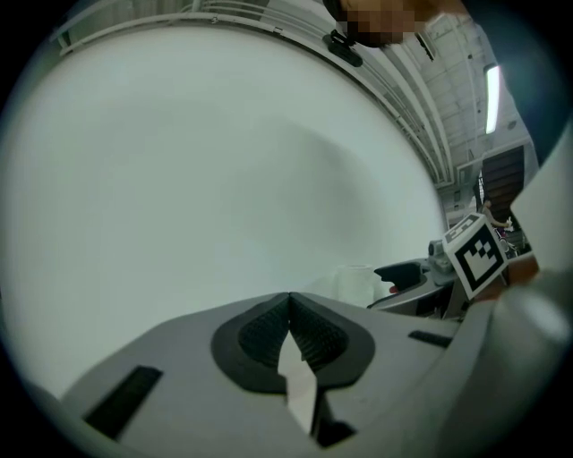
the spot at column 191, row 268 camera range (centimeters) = 15.5
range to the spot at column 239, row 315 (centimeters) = 6.8
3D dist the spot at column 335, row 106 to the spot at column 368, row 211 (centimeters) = 44.4
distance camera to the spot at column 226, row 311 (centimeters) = 7.0
